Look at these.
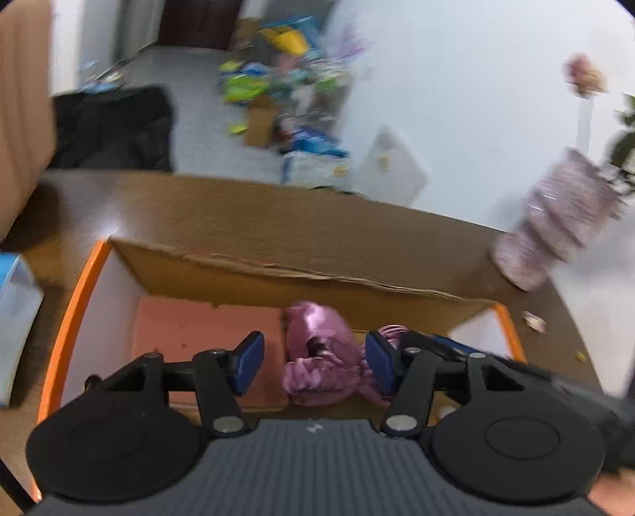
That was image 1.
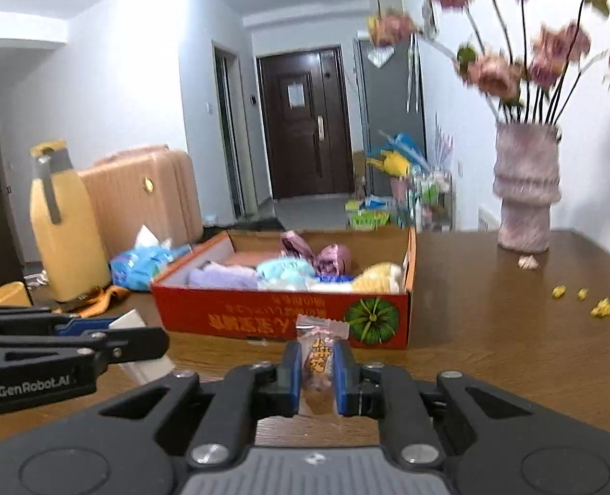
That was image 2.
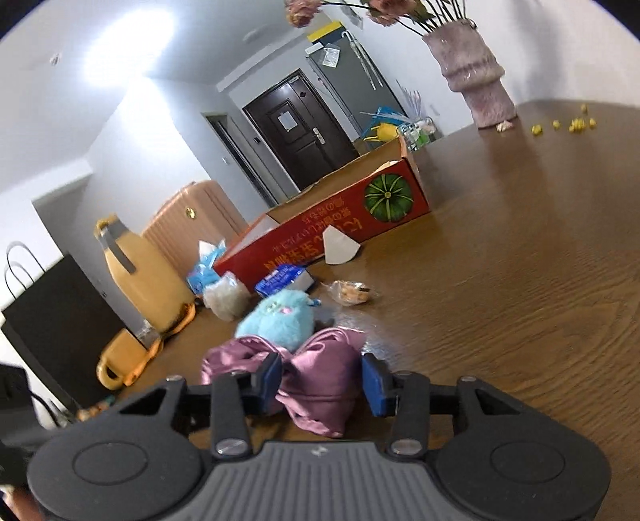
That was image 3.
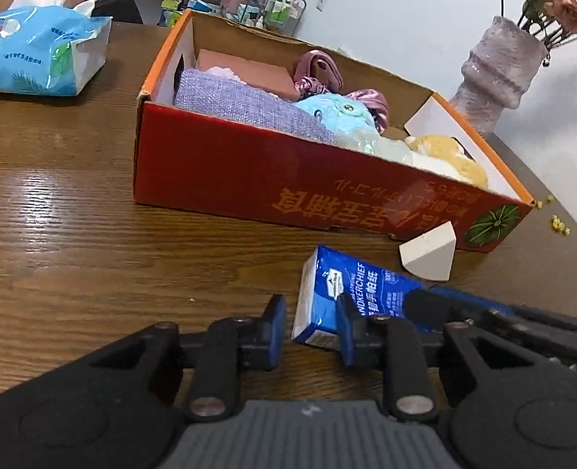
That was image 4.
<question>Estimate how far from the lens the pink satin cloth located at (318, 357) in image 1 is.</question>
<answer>approximately 16.7 cm</answer>
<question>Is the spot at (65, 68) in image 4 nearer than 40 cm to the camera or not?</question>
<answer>yes</answer>
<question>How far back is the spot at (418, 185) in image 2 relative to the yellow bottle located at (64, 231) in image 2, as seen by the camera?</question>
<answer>approximately 151.3 cm</answer>
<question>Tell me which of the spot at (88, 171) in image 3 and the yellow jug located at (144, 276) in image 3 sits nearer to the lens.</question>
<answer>the yellow jug located at (144, 276) in image 3</answer>
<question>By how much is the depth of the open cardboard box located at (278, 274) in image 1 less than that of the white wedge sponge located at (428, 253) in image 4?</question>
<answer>5.1 cm</answer>
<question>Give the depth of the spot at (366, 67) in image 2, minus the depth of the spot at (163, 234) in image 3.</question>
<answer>214.2 cm</answer>
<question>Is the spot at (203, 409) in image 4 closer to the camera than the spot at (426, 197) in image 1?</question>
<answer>yes</answer>
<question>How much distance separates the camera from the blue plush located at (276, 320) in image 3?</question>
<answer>approximately 24.5 cm</answer>
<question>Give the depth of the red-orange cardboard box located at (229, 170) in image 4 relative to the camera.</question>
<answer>approximately 19.4 cm</answer>
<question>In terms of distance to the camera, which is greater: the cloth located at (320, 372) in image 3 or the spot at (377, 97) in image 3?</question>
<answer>the spot at (377, 97) in image 3</answer>
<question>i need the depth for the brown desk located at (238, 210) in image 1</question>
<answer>approximately 30.8 cm</answer>
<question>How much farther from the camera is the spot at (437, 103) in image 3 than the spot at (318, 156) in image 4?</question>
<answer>126.2 cm</answer>
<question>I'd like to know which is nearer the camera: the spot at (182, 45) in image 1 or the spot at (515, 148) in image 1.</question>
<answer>the spot at (515, 148) in image 1</answer>
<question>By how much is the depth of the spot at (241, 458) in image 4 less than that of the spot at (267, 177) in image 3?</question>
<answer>410.4 cm</answer>
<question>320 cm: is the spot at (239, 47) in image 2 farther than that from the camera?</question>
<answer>yes</answer>
